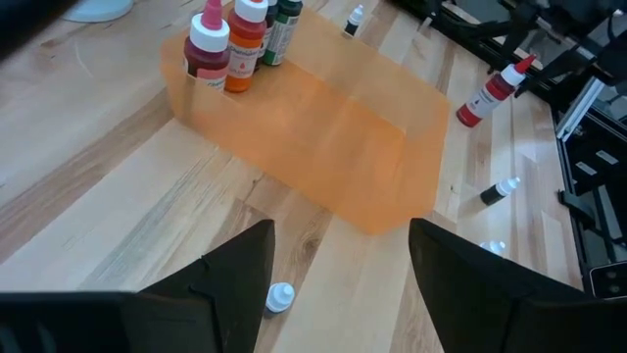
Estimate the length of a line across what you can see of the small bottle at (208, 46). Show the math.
Physical size ≈ 3.2 cm
Edges: (184, 46), (227, 46)
Size in the image = 227 - 184 = 43 px
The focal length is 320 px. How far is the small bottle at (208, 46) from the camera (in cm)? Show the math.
Depth = focal length * physical size / size in the image = 320 * 3.2 / 43 = 23.8 cm
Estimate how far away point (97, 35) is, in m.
0.310
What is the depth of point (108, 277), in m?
0.210
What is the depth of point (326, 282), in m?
0.265
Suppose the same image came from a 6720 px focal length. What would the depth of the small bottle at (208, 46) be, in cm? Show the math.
Depth = focal length * physical size / size in the image = 6720 * 3.2 / 43 = 500.1 cm
